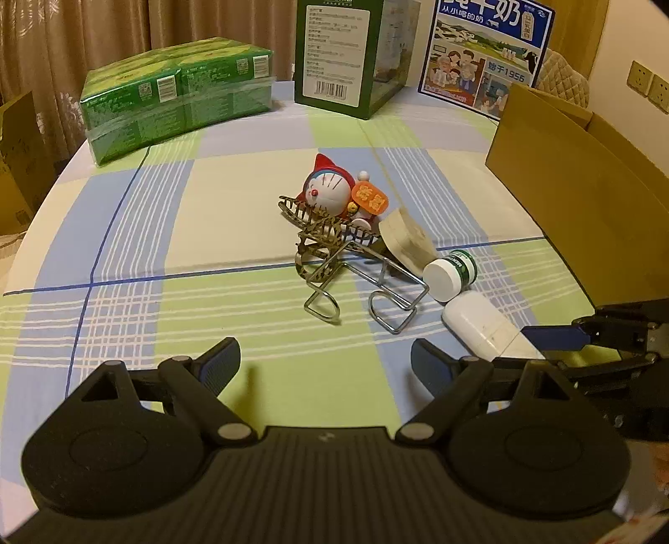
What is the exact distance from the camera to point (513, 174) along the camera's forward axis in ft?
1.070

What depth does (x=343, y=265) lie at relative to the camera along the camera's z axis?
0.241 metres

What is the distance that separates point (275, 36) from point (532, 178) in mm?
1220

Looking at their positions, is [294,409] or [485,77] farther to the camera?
[485,77]

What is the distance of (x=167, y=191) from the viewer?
284 mm

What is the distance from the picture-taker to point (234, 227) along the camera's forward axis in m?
0.259

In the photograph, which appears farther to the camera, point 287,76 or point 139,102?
point 287,76

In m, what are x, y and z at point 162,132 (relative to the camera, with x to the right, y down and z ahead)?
(-0.212, -0.171, 0.339)

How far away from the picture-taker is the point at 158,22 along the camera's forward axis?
31.47 inches

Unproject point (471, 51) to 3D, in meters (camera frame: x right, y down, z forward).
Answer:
(0.275, -0.405, 0.443)

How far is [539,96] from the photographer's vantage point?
0.290 meters

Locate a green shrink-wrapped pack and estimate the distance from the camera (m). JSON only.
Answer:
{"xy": [176, 96], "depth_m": 0.316}

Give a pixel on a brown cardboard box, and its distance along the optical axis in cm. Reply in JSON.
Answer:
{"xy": [586, 201], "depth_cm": 22.3}

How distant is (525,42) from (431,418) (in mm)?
639

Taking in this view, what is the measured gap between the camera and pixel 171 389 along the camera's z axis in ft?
0.252

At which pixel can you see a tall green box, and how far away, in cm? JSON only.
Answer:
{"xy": [347, 55], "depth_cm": 35.9}

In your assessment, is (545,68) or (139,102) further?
(545,68)

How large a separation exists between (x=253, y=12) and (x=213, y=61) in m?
0.984

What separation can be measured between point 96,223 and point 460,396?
12.89 inches

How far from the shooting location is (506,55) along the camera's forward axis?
1.348 ft
